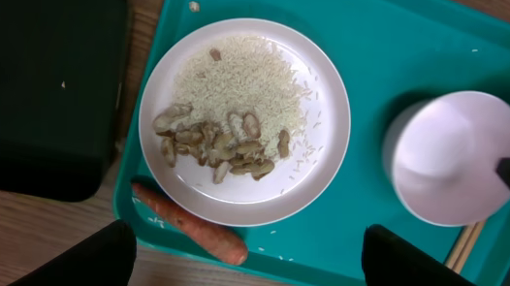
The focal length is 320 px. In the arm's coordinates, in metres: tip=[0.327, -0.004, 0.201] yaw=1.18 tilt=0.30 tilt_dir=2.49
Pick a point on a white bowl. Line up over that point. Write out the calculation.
White bowl: pixel (457, 131)
Where the gripper would land: (232, 128)
Offset right in the image ≈ 0.215 m
Offset up in the image ≈ -0.003 m
Image right, in the arm's axes = (cos(yaw), sin(yaw)) = (cos(1.18), sin(1.18)) = (0.381, 0.925)
Image up, in the arm's axes = (-sin(yaw), cos(yaw)) = (-0.925, 0.381)
Move = offset right * image right + offset up * image up = 0.215 * (0.381, 0.925) + (-0.003) * (-0.925, 0.381) = (0.085, 0.198) m
Target = tip + move = (0.327, -0.004) + (0.085, 0.198) = (0.412, 0.194) m
Length of the move = sqrt(0.085^2 + 0.198^2) = 0.215 m
Lined up already (within 0.02 m)? 0.215 >= 0.02, so no
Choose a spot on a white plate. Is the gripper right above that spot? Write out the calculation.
White plate: pixel (243, 202)
Where the gripper would land: (232, 128)
Offset right in the image ≈ 0.012 m
Offset up in the image ≈ -0.076 m
Image right, in the arm's axes = (cos(yaw), sin(yaw)) = (cos(1.18), sin(1.18)) = (0.381, 0.925)
Image up, in the arm's axes = (-sin(yaw), cos(yaw)) = (-0.925, 0.381)
Move = offset right * image right + offset up * image up = 0.012 * (0.381, 0.925) + (-0.076) * (-0.925, 0.381) = (0.075, -0.018) m
Target = tip + move = (0.327, -0.004) + (0.075, -0.018) = (0.402, -0.022) m
Length of the move = sqrt(0.075^2 + (-0.018)^2) = 0.077 m
Lined up (within 0.02 m)? 0.077 >= 0.02, so no
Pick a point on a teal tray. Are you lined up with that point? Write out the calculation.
Teal tray: pixel (416, 47)
Where the gripper would land: (232, 128)
Offset right in the image ≈ 0.174 m
Offset up in the image ≈ 0.075 m
Image right, in the arm's axes = (cos(yaw), sin(yaw)) = (cos(1.18), sin(1.18)) = (0.381, 0.925)
Image up, in the arm's axes = (-sin(yaw), cos(yaw)) = (-0.925, 0.381)
Move = offset right * image right + offset up * image up = 0.174 * (0.381, 0.925) + 0.075 * (-0.925, 0.381) = (-0.003, 0.190) m
Target = tip + move = (0.327, -0.004) + (-0.003, 0.190) = (0.324, 0.186) m
Length of the move = sqrt((-0.003)^2 + 0.190^2) = 0.190 m
Lined up (within 0.02 m)? 0.190 >= 0.02, so no
